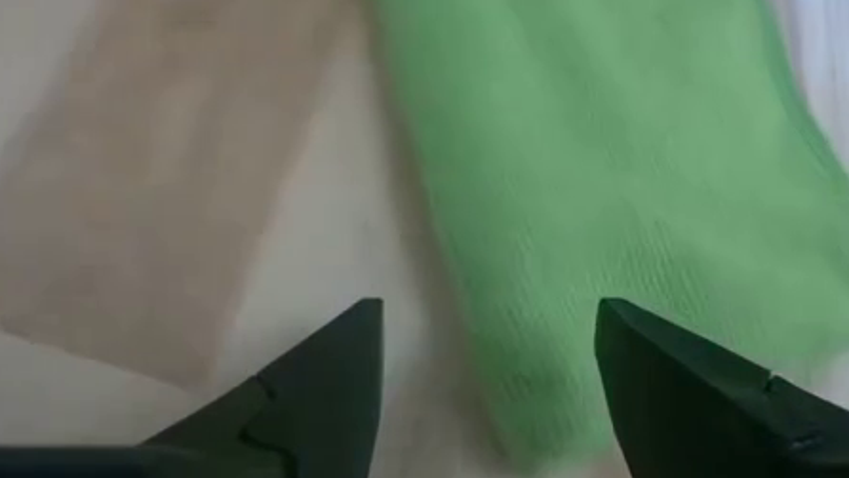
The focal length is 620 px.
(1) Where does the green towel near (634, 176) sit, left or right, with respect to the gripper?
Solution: Right.
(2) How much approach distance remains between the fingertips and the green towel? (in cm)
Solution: 6.4 cm.
